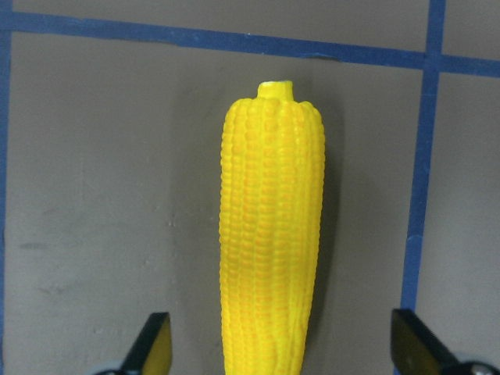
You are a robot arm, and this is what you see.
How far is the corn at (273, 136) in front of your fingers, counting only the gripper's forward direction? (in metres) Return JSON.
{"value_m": 0.008}

